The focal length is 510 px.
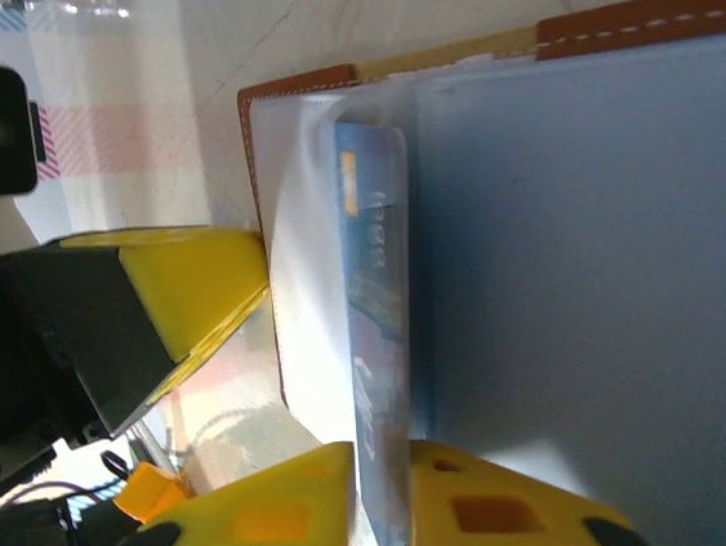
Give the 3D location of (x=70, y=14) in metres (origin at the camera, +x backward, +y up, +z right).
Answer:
(-0.361, 0.183, -0.207)

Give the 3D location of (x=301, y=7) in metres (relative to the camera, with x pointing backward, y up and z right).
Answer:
(-0.124, 0.065, -0.015)

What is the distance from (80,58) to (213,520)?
0.396 m

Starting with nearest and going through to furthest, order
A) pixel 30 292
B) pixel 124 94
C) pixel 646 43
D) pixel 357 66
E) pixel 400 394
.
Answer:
pixel 646 43 < pixel 400 394 < pixel 357 66 < pixel 30 292 < pixel 124 94

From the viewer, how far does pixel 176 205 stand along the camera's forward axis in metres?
0.243

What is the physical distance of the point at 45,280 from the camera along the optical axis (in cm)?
13.9

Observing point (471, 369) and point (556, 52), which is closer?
point (556, 52)

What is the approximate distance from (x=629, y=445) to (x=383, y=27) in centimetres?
8.7

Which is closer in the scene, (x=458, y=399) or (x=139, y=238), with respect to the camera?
(x=458, y=399)

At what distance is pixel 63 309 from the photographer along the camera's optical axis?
5.51 inches

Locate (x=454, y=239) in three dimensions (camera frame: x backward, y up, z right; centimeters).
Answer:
(-9.2, 0.6, 1.7)

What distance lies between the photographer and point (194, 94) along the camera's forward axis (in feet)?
0.638

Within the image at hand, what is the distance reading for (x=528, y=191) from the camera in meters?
0.077

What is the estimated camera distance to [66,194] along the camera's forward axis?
0.588m

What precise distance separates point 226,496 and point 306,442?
108 mm

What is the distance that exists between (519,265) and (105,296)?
4.32 inches

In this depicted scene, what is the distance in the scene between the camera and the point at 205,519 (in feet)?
0.211

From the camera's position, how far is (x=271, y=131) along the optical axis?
0.140 metres

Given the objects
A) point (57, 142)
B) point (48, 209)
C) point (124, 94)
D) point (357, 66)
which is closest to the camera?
point (357, 66)

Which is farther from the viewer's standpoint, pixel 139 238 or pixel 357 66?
pixel 139 238

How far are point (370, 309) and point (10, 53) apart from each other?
726 millimetres

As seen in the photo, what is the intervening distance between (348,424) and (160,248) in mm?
69

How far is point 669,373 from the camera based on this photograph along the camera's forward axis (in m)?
0.066
